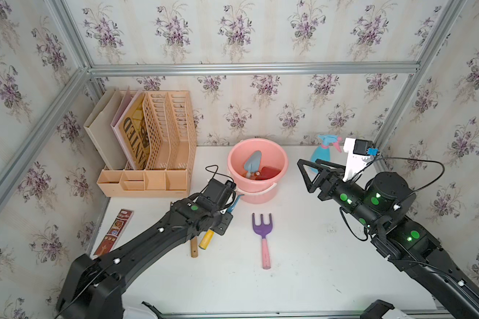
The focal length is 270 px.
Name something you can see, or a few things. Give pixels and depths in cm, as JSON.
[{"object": "purple rake pink handle", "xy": [263, 228], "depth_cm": 95.4}, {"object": "red shovel wooden handle", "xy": [266, 172], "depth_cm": 99.6}, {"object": "pink folder", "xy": [129, 100], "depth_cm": 94.8}, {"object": "beige plastic file organizer", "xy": [170, 125], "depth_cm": 108.0}, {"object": "yellow lettered book", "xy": [134, 130], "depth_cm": 97.2}, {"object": "pink plastic bucket", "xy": [256, 166], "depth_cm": 104.5}]
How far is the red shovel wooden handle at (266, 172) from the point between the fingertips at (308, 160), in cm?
37.1
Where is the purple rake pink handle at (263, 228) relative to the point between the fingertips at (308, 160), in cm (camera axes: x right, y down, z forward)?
-8.0, 23.3, 32.1
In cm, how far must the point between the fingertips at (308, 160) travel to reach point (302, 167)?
4.7
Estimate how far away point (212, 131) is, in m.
1.211
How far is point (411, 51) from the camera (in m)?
0.950
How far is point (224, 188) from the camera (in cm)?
65.3
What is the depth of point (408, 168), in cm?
108.7
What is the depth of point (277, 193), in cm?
105.9
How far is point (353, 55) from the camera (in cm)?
96.5
